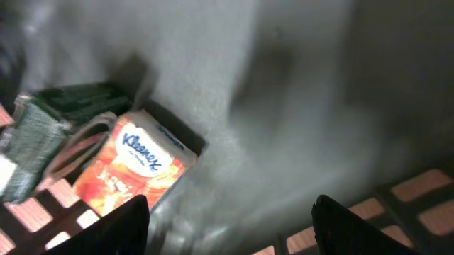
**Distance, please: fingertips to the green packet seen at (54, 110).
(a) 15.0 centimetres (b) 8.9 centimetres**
(b)

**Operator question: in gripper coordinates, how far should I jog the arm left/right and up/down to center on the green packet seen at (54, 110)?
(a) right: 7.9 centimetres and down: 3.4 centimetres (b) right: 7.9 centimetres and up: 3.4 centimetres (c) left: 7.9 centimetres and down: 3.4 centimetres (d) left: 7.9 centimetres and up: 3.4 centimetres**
(d)

